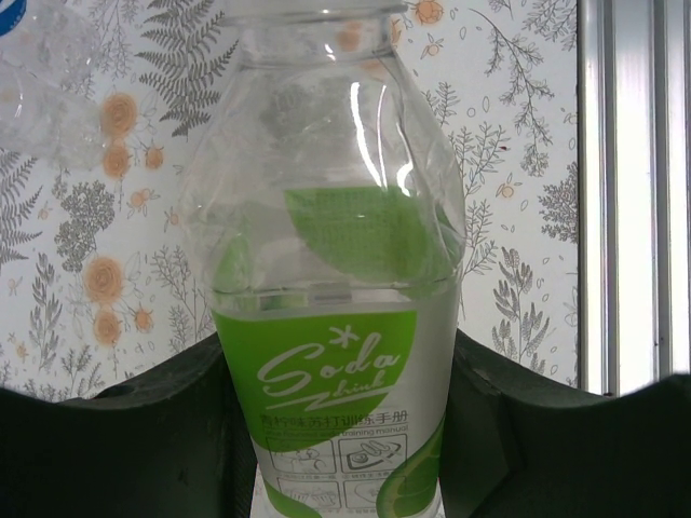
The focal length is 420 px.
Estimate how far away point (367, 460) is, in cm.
9.7
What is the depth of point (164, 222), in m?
0.357
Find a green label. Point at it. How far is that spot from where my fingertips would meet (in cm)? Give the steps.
Where the fingertips would meet: pixel (345, 313), depth ≈ 14.9 cm
Green label: pixel (329, 367), depth ≈ 8.2 cm
Ahead = object depth - fingertip depth = 8.2 - 14.9 = -6.7 cm
Right of the fingertips ≈ -0.4 cm
Down from the fingertips ≈ 0.2 cm
Straight-line distance = √(ahead² + right² + down²) = √((-6.7)² + (-0.4)² + 0.2²) = 6.7 cm
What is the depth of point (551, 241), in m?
0.284
